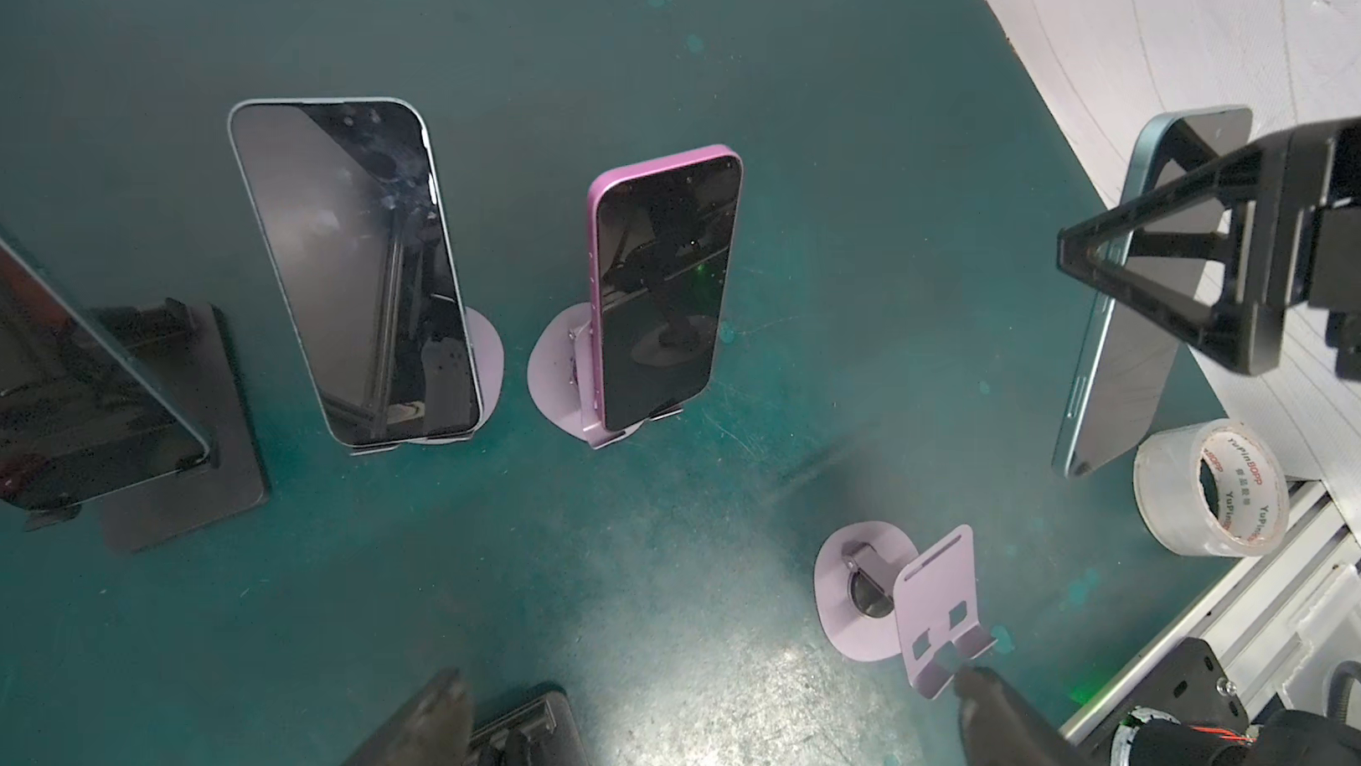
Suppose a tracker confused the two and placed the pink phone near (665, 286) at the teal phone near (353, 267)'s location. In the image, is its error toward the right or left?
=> Left
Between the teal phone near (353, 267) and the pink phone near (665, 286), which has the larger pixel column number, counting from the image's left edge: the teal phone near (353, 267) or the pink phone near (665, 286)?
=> The pink phone
